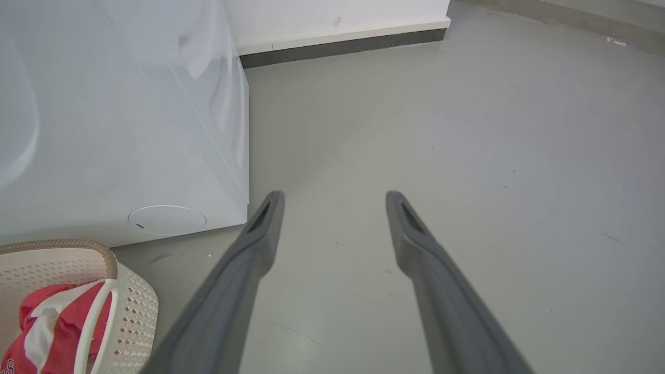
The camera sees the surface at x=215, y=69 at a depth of 473 mm.
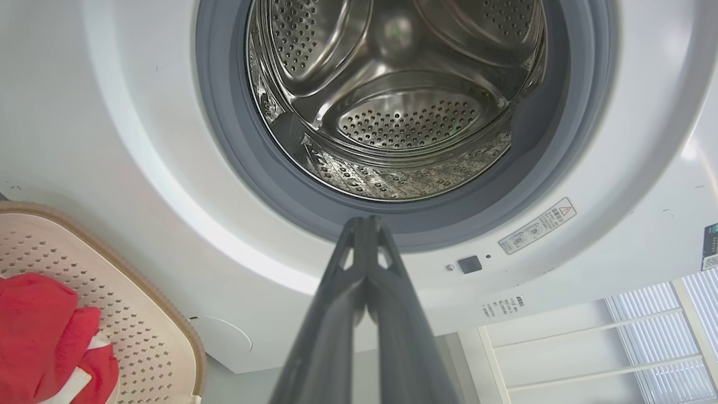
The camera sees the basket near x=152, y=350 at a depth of 417 mm.
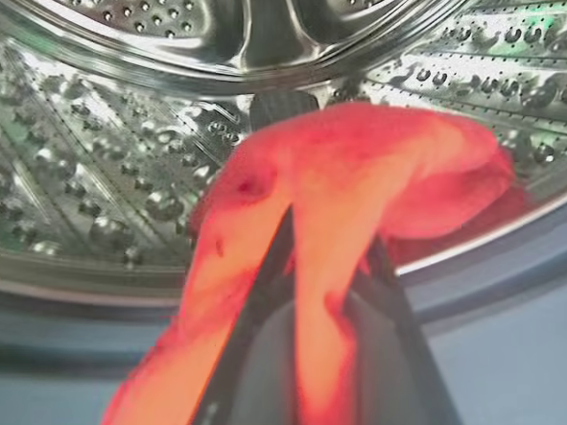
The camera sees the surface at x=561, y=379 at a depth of 165 mm.
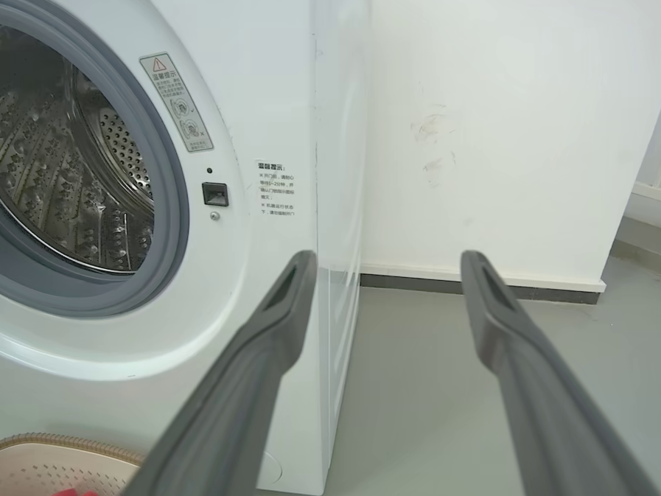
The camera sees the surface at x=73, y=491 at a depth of 516 mm.
